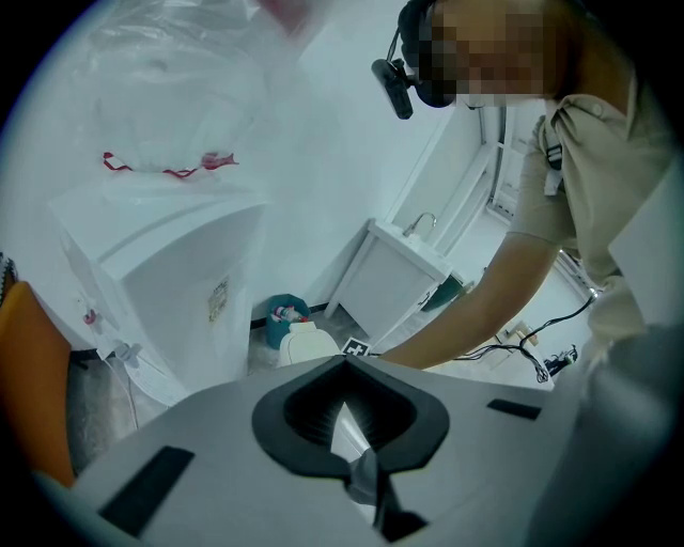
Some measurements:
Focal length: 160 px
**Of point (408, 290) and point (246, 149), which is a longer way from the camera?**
Point (408, 290) sits farther back.

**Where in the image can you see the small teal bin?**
(280, 313)

